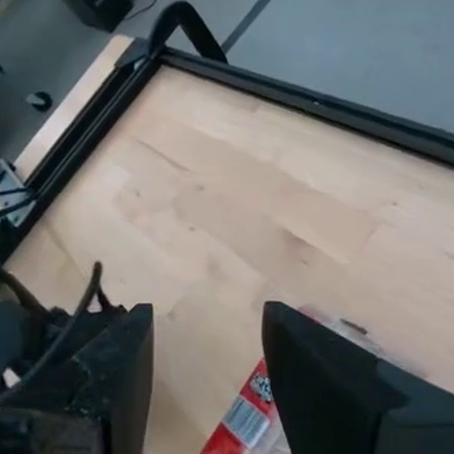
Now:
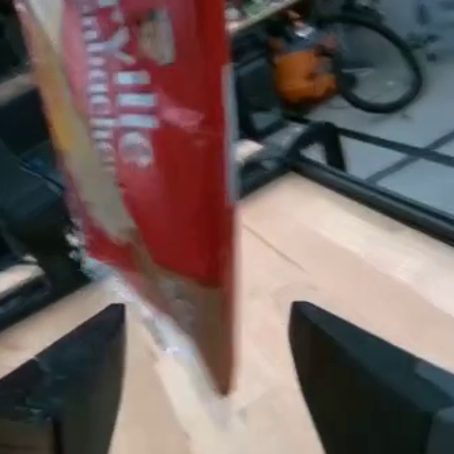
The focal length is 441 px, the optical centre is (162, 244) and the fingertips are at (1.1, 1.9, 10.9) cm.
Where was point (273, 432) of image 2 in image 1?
[196, 325]
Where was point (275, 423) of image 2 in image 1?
[197, 318]
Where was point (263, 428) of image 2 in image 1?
[190, 324]
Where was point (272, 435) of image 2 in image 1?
[196, 328]
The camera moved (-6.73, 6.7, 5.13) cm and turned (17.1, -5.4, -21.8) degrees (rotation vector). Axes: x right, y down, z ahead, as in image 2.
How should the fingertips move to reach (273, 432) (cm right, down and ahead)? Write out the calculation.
Match in image 1: (196, 325)
Lens distortion: small
Corrected for the turn = (196, 325) rotated by (-17.1, 5.4, 21.8) degrees = (180, 488)
Shift in x = 180 - 273 = -93 px
Pixels from centre = 180 - 162 = 18 px
Depth = (focal length · move right - pixels from centre · move ahead) / shift = (441 · (-6.73) - 18 · 5.13) / (-93) = (-2967.93 - 92.34) / (-93) = -3060.27 / (-93) = 32.9 cm
Right of the camera = (x - centre x) · depth / focal length = (273 - 162) · 32.9 / 441 = 8.3 cm
Down from the camera = (y - centre y) · depth / focal length = (432 - 244) · 32.9 / 441 = 14.0 cm
Offset = (right, down, depth) - fingertips = (8.3, 14.0, 32.9) - (1.1, 1.9, 10.9) = (7.2, 12.1, 22.0) cm
Between the fingers? no
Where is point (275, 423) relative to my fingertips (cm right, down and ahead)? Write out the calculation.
Match in image 1: (197, 318)
Lens distortion: small
Corrected for the turn = (197, 318) rotated by (-17.1, 5.4, 21.8) degrees = (184, 481)
Shift in x = 184 - 275 = -91 px
Pixels from centre = 184 - 162 = 22 px
Depth = (focal length · move right - pixels from centre · move ahead) / shift = (441 · (-6.73) - 22 · 5.13) / (-91) = (-2967.93 - 112.86) / (-91) = -3080.79 / (-91) = 33.9 cm
Right of the camera = (x - centre x) · depth / focal length = (275 - 162) · 33.9 / 441 = 8.7 cm
Down from the camera = (y - centre y) · depth / focal length = (423 - 244) · 33.9 / 441 = 13.8 cm
Offset = (right, down, depth) - fingertips = (8.7, 13.8, 33.9) - (1.1, 1.9, 10.9) = (7.6, 11.9, 23.0) cm
Between the fingers? no
